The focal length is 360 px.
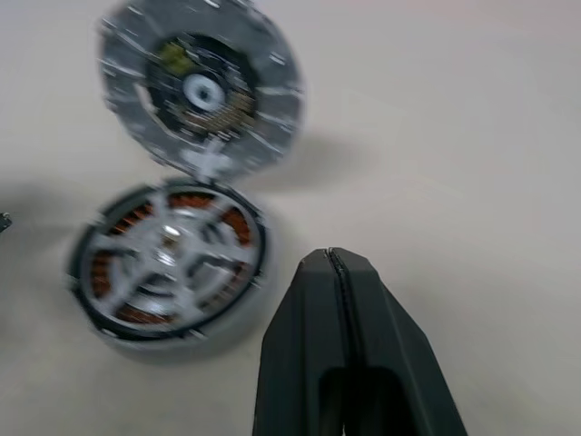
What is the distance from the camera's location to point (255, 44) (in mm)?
158

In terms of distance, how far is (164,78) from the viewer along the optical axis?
16.7 centimetres

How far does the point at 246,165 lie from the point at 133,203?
0.202 ft

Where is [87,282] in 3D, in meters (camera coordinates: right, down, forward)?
(-0.089, 0.029, 0.157)

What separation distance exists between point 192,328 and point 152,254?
0.042 meters

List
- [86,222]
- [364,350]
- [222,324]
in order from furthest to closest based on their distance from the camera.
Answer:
1. [86,222]
2. [222,324]
3. [364,350]

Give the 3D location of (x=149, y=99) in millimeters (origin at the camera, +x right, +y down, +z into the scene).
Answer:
(-66, -57, 171)

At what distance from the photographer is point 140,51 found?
0.156 m

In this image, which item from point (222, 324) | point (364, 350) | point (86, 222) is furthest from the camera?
point (86, 222)

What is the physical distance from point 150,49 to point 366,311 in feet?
0.489

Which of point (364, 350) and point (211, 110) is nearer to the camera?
point (364, 350)

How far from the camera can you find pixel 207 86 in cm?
17.2

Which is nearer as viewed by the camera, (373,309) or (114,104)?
(373,309)

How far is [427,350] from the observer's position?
6.3cm

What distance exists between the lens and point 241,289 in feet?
0.512

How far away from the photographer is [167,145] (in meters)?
0.186

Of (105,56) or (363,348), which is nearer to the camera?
(363,348)

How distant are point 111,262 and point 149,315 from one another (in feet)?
0.112

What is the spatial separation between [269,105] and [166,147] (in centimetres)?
5.8

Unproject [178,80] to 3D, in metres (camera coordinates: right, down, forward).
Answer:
(-0.052, -0.065, 0.168)

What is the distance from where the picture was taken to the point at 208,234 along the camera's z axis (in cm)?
17.4

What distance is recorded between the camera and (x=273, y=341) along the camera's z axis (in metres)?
0.065

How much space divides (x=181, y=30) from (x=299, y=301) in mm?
137
